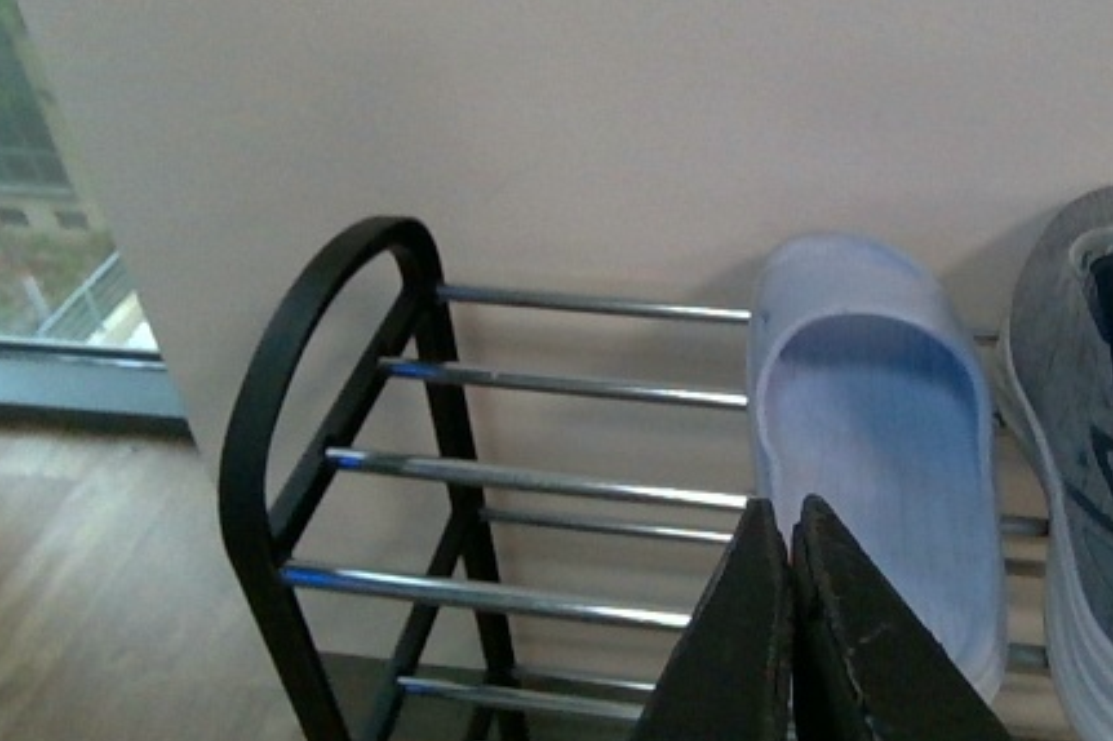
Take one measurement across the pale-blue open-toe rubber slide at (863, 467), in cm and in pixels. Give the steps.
Real size ≈ 8.7 cm
Endpoints: (757, 476), (991, 458)
Size in the image = √((991 - 757)² + (476 - 458)²) = 235 px
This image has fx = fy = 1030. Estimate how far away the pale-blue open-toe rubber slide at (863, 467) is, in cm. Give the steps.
Distance from the camera = focal length · real size / size in the image = 1030 · 8.7 / 235 = 38.1 cm
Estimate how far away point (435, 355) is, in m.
0.503
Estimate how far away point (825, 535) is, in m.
0.090
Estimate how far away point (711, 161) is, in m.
0.476
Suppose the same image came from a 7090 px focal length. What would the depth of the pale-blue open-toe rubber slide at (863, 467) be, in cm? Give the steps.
Distance from the camera = focal length · real size / size in the image = 7090 · 8.7 / 235 = 262.5 cm
